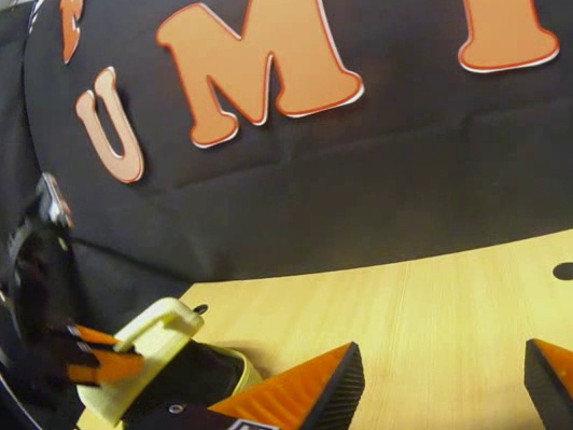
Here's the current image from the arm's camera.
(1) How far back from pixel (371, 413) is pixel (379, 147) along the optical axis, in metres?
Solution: 0.172 m
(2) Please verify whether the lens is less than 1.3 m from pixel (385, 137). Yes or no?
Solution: yes
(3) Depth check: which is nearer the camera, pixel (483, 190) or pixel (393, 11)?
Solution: pixel (393, 11)
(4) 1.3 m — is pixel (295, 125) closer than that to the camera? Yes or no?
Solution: yes
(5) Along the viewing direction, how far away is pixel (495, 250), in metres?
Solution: 0.575 m
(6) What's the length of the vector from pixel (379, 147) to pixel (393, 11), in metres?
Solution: 0.254 m
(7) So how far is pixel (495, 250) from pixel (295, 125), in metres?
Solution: 0.464 m
